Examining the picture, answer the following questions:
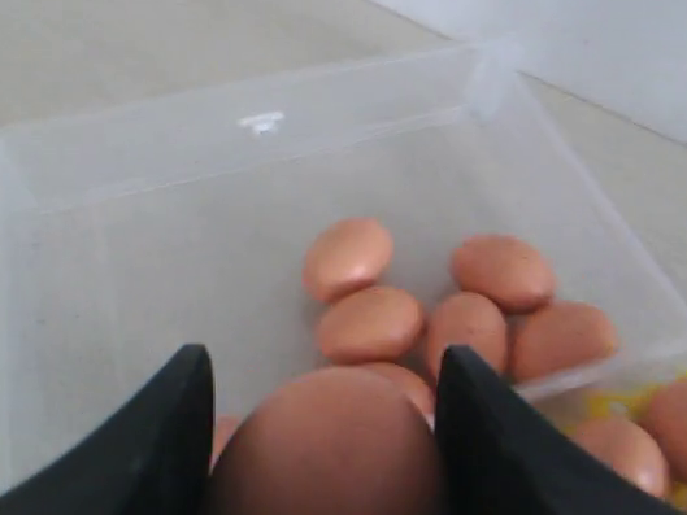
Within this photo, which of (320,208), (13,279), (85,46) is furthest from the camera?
(85,46)

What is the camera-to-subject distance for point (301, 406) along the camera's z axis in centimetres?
10.3

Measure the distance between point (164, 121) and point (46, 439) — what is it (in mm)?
189

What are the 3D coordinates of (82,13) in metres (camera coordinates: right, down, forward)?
(-0.222, -0.207, 0.533)

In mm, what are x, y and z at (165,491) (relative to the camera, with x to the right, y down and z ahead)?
(-24, 32, 90)

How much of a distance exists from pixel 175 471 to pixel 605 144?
1.466 feet

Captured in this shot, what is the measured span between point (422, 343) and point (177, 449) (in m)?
0.250

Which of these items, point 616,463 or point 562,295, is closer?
point 616,463

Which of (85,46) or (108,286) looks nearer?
(108,286)

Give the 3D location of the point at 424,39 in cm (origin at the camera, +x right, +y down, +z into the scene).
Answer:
(6.8, -18.5, 53.5)

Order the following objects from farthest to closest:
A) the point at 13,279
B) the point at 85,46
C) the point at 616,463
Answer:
the point at 85,46 > the point at 13,279 > the point at 616,463

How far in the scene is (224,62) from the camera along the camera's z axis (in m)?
0.504

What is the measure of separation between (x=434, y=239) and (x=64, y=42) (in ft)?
1.122

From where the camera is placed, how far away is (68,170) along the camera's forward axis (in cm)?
39.7

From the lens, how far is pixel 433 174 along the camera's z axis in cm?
44.3

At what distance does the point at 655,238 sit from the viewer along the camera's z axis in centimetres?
42.0

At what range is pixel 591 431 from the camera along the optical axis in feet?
0.923

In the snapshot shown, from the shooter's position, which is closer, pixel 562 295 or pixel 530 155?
pixel 562 295

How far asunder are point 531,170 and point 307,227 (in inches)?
6.53

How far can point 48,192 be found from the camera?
1.337 ft

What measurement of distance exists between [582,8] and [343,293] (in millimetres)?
273

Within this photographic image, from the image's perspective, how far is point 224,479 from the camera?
10.0cm

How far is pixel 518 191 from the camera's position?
1.437ft
